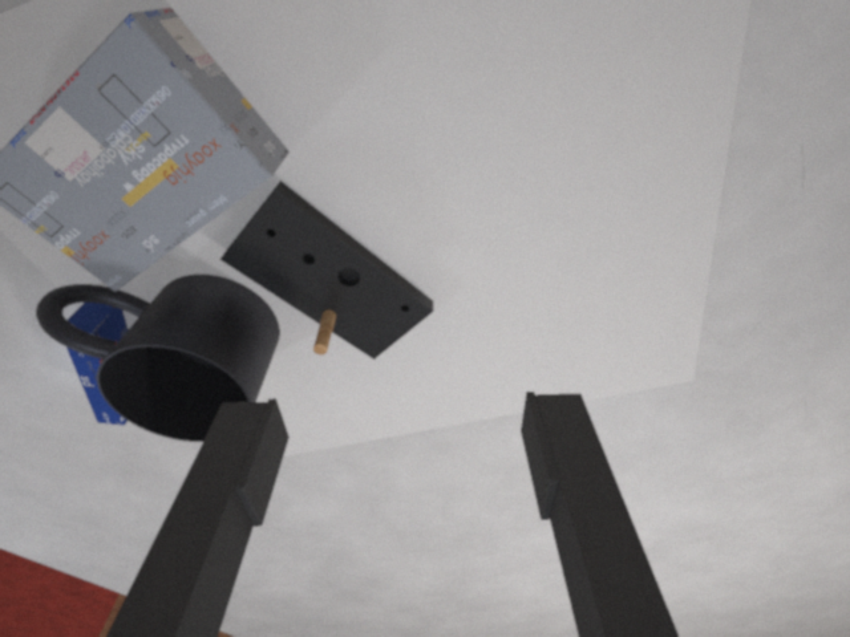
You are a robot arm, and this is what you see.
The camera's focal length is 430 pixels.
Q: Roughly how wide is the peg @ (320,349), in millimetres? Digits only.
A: 8
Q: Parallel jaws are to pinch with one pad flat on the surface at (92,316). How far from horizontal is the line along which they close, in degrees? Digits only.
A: 0
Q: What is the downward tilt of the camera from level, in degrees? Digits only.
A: 51
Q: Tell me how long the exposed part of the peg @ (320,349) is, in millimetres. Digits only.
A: 29
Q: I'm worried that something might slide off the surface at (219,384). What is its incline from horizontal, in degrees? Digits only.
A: 90
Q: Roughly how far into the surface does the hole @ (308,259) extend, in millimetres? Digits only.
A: 8
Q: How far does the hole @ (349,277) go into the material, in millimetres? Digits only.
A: 6
